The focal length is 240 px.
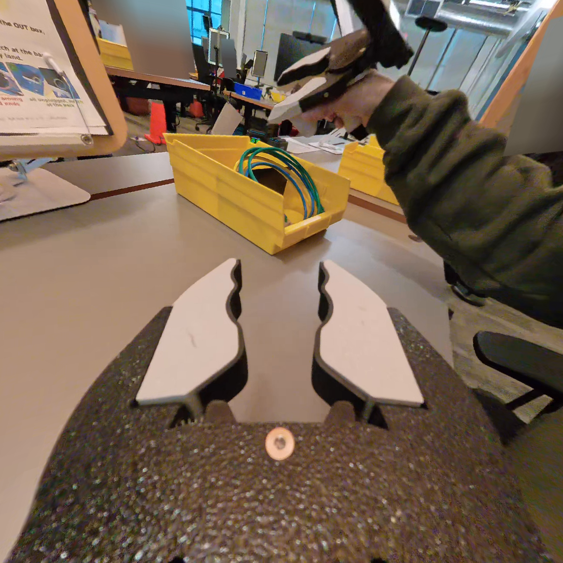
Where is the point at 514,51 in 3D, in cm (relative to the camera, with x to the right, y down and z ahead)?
(424.4, -420.1, 430.8)

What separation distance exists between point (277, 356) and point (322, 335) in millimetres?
177

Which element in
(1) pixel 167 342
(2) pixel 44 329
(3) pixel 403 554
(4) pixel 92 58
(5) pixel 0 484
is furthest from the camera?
(4) pixel 92 58

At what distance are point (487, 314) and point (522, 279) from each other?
1.916 m

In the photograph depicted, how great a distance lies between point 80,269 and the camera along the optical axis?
27.5cm

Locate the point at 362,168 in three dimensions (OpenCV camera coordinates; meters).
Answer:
(0.239, -0.335, 0.697)

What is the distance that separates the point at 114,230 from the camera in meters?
0.344

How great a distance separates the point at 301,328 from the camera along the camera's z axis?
0.279 meters

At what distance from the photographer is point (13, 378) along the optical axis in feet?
0.591

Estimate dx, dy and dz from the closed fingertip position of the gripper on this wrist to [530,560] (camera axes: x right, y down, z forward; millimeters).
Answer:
(41, 56, -105)

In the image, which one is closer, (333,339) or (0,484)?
(333,339)

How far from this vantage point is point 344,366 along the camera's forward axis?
0.227 ft

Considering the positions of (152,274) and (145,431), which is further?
(152,274)

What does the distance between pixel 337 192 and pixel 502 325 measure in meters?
1.945

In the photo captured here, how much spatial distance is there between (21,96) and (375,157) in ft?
2.289

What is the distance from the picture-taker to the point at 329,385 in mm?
71

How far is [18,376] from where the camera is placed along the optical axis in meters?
0.182

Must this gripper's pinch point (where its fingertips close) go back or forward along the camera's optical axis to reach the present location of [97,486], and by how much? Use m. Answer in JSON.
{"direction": "back", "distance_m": 0.097}

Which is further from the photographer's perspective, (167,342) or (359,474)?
(167,342)

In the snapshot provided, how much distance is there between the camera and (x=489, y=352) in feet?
1.120

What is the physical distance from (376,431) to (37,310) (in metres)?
0.307

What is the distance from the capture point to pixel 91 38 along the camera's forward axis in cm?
31.8

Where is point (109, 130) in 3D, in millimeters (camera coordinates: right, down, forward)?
(-245, -216, 337)

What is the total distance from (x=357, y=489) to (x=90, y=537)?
4.5cm

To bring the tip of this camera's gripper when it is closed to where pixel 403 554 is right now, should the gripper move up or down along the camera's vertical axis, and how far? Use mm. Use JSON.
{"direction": "down", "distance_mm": 53}

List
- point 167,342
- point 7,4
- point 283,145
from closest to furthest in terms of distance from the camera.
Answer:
1. point 167,342
2. point 7,4
3. point 283,145

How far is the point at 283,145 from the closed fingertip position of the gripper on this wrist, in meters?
0.799
